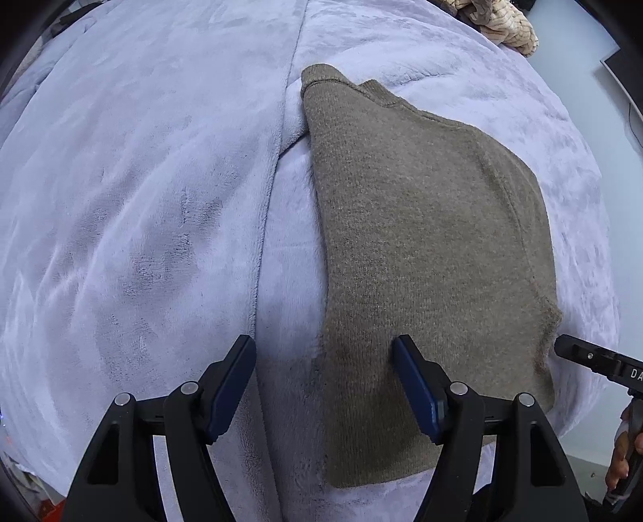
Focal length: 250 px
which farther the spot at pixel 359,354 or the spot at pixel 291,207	the spot at pixel 291,207
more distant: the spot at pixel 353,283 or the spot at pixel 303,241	the spot at pixel 303,241
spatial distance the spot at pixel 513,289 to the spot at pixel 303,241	0.16 m
